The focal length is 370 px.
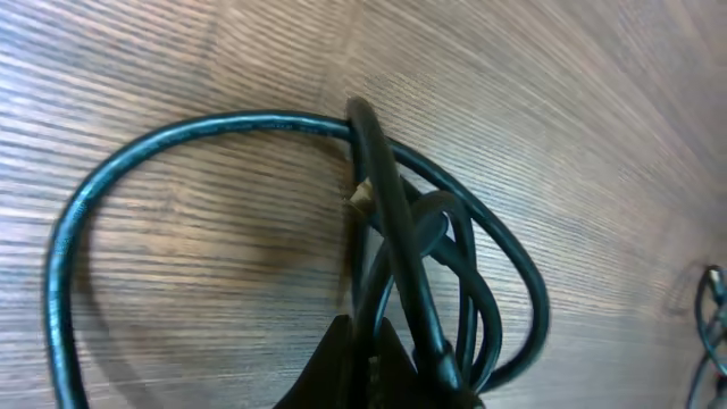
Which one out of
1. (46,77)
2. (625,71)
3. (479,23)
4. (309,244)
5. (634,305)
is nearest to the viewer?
(46,77)

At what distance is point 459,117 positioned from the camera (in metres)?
0.157

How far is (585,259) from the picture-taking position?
0.809 feet

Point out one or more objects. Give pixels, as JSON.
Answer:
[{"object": "bunched cables", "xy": [391, 205]}]

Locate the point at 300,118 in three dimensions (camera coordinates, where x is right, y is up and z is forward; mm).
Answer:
(-20, 27, 115)

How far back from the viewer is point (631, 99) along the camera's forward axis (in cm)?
23.3

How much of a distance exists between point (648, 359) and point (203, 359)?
429 millimetres

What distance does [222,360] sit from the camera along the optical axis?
12.3 centimetres

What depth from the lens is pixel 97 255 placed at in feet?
0.321

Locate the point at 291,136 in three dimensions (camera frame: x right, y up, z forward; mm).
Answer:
(-24, 22, 120)

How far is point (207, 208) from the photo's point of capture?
0.363 feet

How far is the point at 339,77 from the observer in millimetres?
124

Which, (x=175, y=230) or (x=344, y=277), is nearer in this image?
(x=175, y=230)

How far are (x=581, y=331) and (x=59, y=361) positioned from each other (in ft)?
0.978

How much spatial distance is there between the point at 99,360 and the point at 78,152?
5.9 centimetres

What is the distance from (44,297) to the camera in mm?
92

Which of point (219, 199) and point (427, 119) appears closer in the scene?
point (219, 199)

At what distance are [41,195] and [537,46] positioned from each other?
0.647ft
